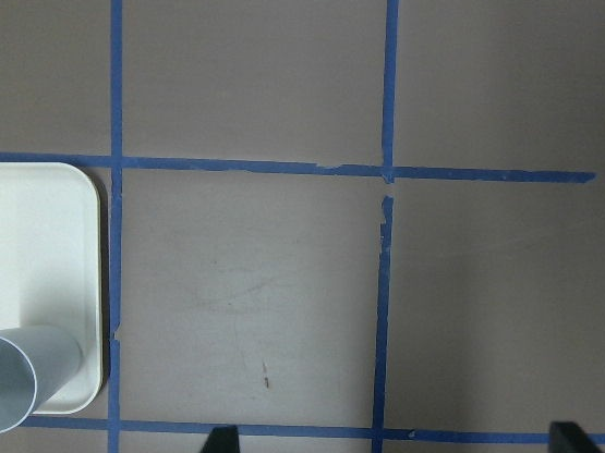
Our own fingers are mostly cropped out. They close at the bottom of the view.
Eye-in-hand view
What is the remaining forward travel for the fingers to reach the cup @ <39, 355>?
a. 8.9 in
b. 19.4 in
a.
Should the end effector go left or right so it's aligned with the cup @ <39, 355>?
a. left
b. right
a.
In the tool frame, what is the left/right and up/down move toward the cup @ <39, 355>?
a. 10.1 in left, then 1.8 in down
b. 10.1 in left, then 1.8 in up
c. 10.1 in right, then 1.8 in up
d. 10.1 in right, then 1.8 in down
a.
